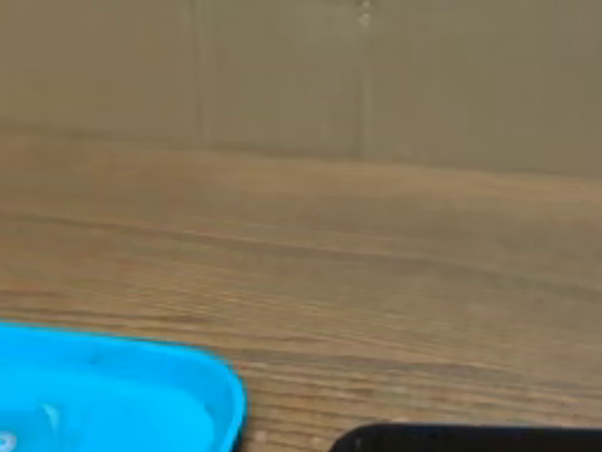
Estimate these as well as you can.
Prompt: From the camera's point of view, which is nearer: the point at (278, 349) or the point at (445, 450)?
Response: the point at (445, 450)

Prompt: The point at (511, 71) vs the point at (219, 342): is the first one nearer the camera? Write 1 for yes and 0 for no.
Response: 0

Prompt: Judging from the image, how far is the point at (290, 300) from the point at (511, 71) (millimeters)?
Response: 264mm

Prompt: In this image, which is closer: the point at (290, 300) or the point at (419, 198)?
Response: the point at (290, 300)

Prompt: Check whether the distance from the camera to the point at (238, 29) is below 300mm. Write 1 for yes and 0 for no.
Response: 0

